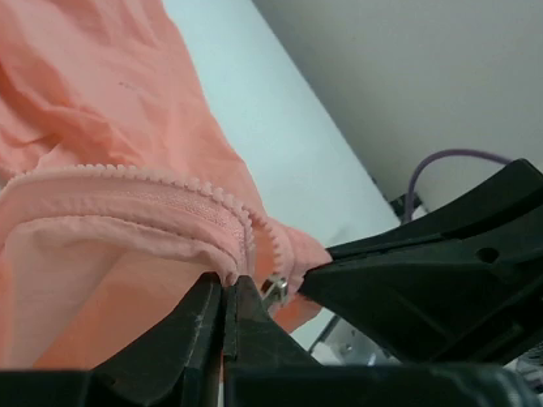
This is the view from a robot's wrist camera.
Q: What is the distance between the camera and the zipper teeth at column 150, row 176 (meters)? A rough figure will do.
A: Roughly 0.13 meters.
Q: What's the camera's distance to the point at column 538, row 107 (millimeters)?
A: Roughly 696 millimeters.
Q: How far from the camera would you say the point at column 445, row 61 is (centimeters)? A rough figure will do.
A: Roughly 73 centimeters.
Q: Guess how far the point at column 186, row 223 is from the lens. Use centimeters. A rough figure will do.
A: Roughly 13 centimeters.
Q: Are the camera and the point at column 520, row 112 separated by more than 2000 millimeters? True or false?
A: False.
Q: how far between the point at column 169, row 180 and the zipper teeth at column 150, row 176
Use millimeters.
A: Roughly 5 millimeters.
